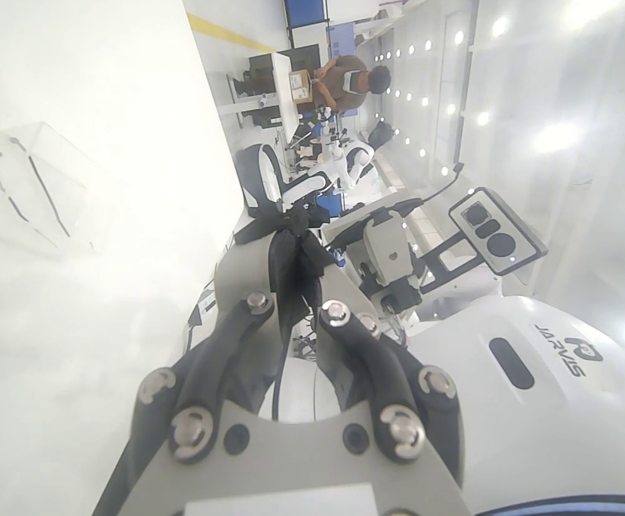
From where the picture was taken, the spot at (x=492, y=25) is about 4049 millimetres away.
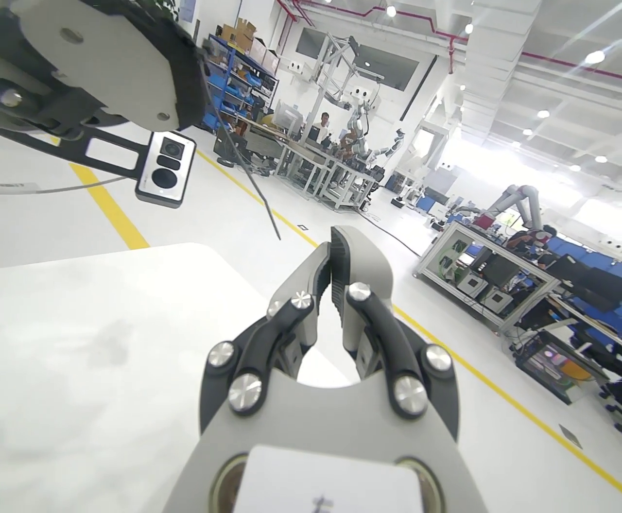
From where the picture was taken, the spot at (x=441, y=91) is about 5810 millimetres away.
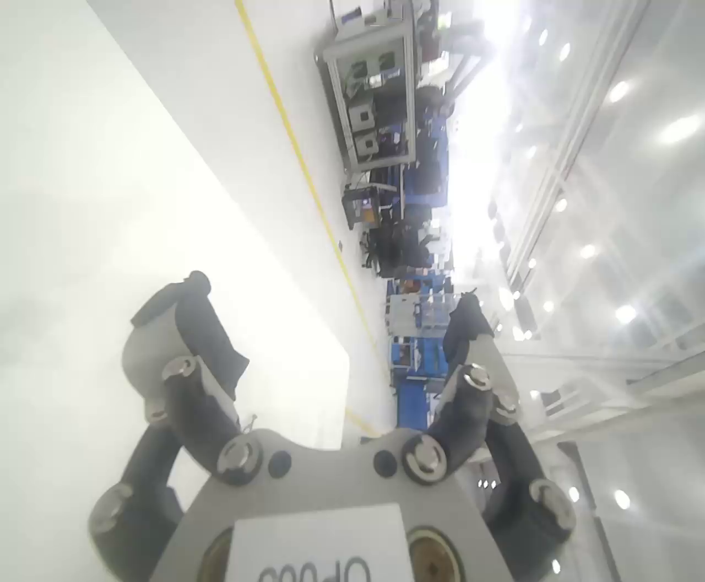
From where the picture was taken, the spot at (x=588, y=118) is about 3398 millimetres away.
